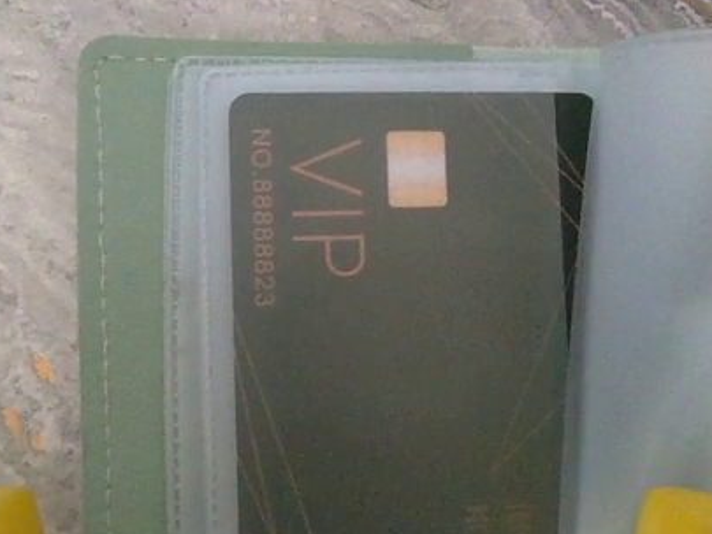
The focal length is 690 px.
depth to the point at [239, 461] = 94 mm.
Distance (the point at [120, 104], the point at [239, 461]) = 54 mm.
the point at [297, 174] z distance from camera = 98 mm.
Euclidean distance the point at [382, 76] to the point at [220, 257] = 35 mm.
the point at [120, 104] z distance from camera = 100 mm.
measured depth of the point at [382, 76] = 102 mm.
